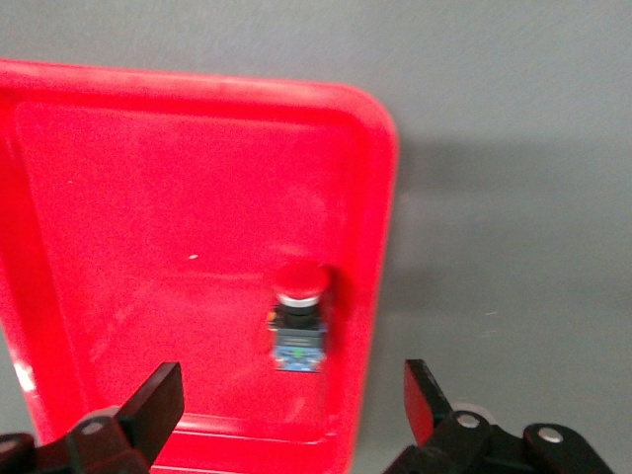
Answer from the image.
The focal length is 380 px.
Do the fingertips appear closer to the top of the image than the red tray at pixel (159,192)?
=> No.
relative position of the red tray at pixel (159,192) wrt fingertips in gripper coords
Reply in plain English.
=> Estimate: 0.098 metres to the left, 0.087 metres up and 0.101 metres forward.
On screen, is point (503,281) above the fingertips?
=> Yes.
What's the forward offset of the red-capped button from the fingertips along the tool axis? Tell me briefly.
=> Approximately 0.100 metres.
